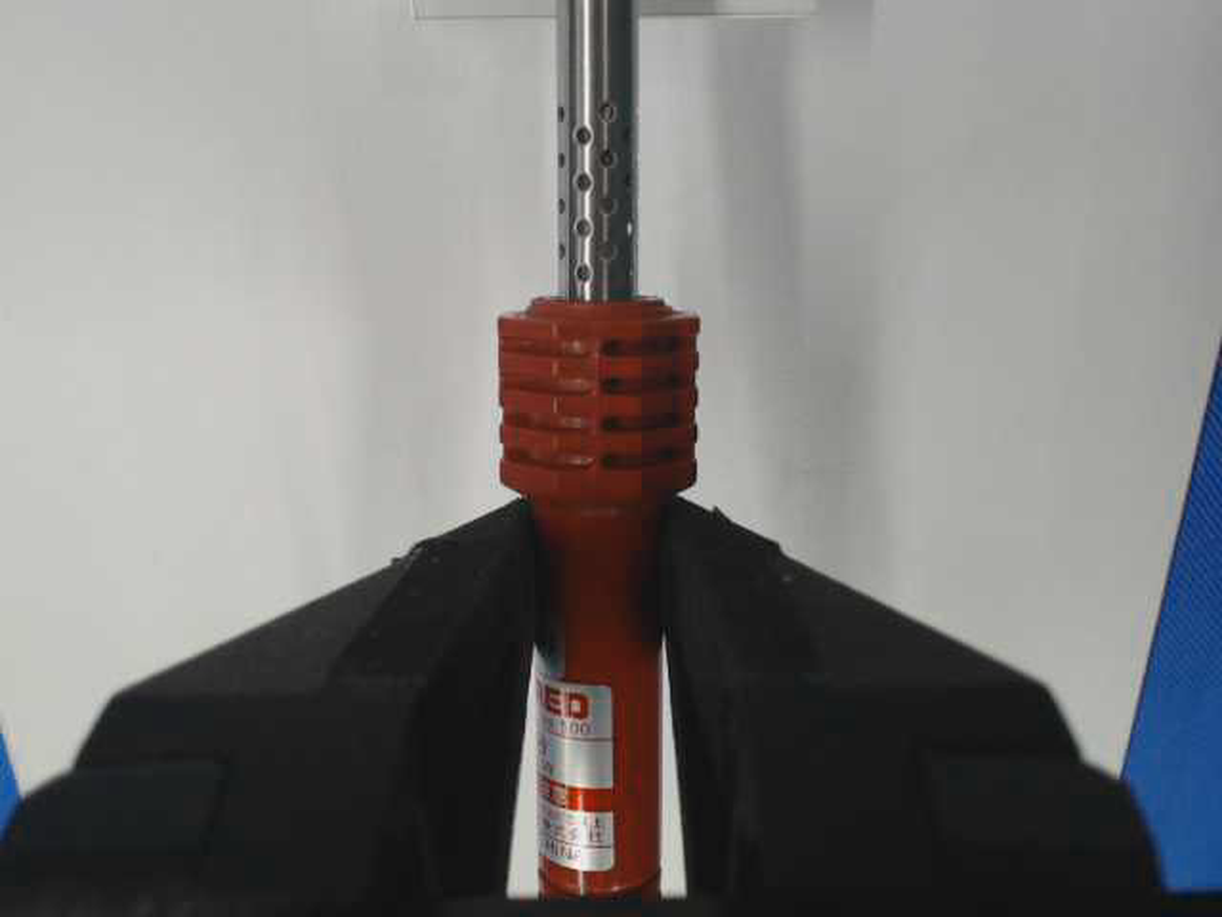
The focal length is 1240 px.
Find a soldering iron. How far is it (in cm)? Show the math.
Position in the image: (596, 575)
Edges: (501, 448), (694, 448)
Size in the image = 694 - 501 = 193 px
Physical size ≈ 2.4 cm
Depth = focal length × physical size / size in the image = 1240 × 2.4 / 193 = 15.4 cm
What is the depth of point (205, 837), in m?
0.069
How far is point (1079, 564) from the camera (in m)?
0.244
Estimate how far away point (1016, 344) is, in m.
0.220
